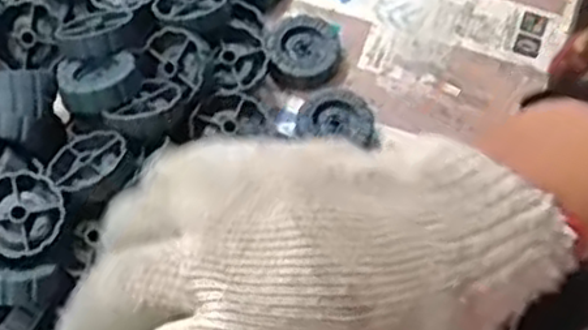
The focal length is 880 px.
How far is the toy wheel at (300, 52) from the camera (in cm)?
45.8
